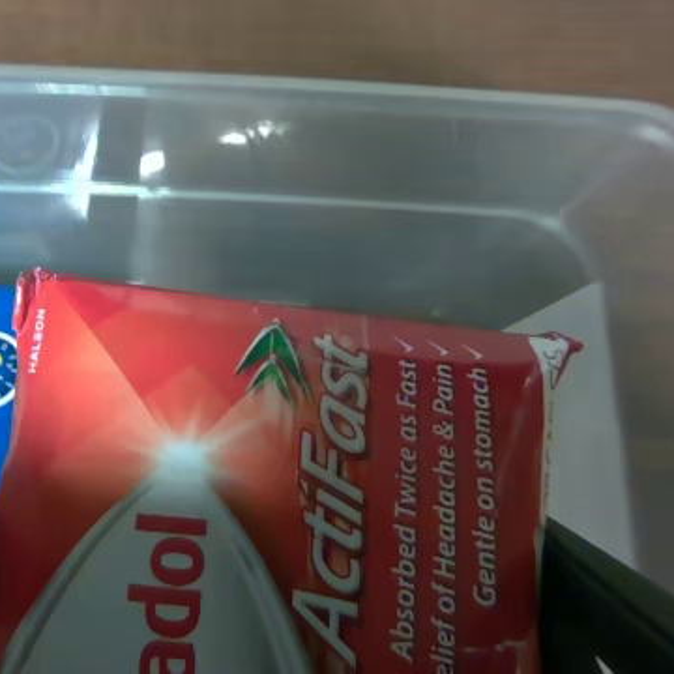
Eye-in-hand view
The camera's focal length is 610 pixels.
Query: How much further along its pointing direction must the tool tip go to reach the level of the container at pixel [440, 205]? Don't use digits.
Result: six centimetres
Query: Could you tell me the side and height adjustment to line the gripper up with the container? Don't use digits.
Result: right by four centimetres / up by four centimetres
